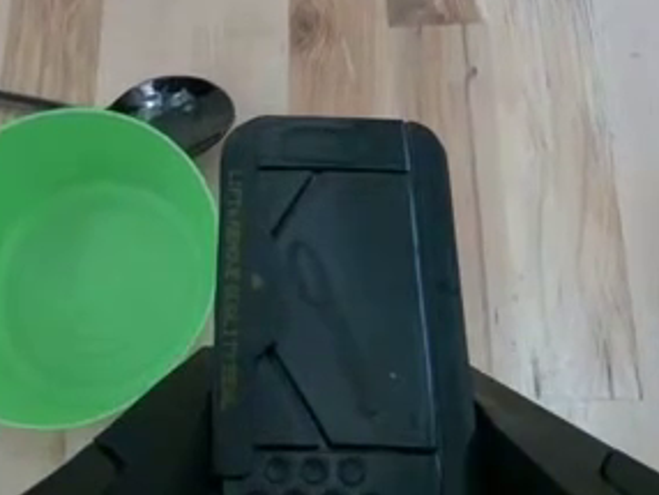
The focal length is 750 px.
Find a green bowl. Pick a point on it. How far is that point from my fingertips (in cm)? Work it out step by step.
Where the fingertips would meet: at (333, 381), depth ≈ 10.9 cm
Green bowl: at (58, 270), depth ≈ 31.1 cm
Forward = object depth - fingertip depth = 31.1 - 10.9 = 20.2 cm
Right of the fingertips ≈ -9.5 cm
Down from the fingertips ≈ -1.1 cm
Distance = √(forward² + right² + down²) = √(20.2² + (-9.5)² + (-1.1)²) = 22.3 cm
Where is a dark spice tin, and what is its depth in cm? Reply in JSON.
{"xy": [335, 309], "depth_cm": 8.7}
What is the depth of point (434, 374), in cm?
8.4
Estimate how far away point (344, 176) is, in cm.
9.6
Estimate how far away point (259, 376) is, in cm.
8.3
